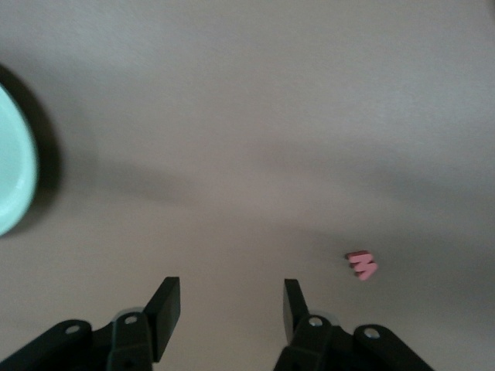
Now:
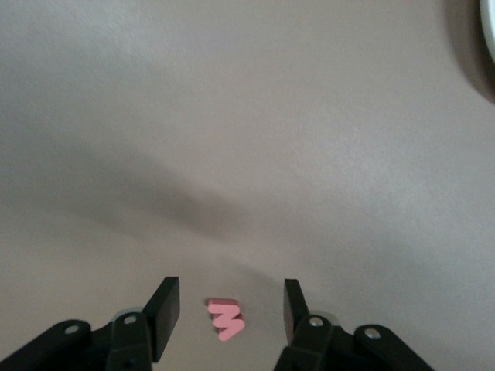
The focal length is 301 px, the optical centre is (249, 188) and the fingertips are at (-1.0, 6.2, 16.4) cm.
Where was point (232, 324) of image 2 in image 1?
[368, 267]
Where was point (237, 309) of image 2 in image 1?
[369, 256]
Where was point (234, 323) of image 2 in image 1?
[369, 266]
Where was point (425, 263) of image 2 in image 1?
out of view
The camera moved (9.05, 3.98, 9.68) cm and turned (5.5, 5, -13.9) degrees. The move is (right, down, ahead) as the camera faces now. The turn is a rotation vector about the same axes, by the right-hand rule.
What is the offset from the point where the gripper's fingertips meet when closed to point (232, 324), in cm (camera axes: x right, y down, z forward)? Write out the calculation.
In image 1: (368, 267)
Lens distortion: small
With the camera's turn undone = (368, 267) rotated by (-5.5, -5, 13.9) degrees = (316, 320)
Shift in x = 316 − 232 = 84 px
Pixels from centre = 316 − 249 = 67 px
Depth = (focal length × move right − pixels from centre × move ahead) ÷ shift = (301 × 9.05 − 67 × 9.68) ÷ 84 = (2724.05 − 648.56) ÷ 84 = 2075.49 ÷ 84 = 24.7 cm
Right of the camera = (x − centre x) × depth ÷ focal length = (232 − 249) × 24.7 ÷ 301 = -1.4 cm
Down from the camera = (y − centre y) × depth ÷ focal length = (324 − 188) × 24.7 ÷ 301 = 11.2 cm
From the fingertips = (right, down, depth) − fingertips = (-1.4, 11.2, 24.7) − (-1.0, 6.2, 16.4) = (-0.4, 5.0, 8.3) cm
If I closed now, would that point be between the fingertips? no
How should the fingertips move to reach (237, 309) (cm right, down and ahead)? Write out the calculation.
In image 1: (369, 256)
Lens distortion: small
With the camera's turn undone = (369, 256) rotated by (-5.5, -5, 13.9) degrees = (320, 309)
Shift in x = 320 − 237 = 83 px
Pixels from centre = 320 − 249 = 71 px
Depth = (focal length × move right − pixels from centre × move ahead) ÷ shift = (301 × 9.05 − 71 × 9.68) ÷ 83 = (2724.05 − 687.28) ÷ 83 = 2036.77 ÷ 83 = 24.5 cm
Right of the camera = (x − centre x) × depth ÷ focal length = (237 − 249) × 24.5 ÷ 301 = -1.0 cm
Down from the camera = (y − centre y) × depth ÷ focal length = (309 − 188) × 24.5 ÷ 301 = 9.8 cm
From the fingertips = (right, down, depth) − fingertips = (-1.0, 9.8, 24.5) − (-1.0, 6.2, 16.4) = (0.0, 3.6, 8.1) cm
If I closed now, would that point be between the fingertips? no
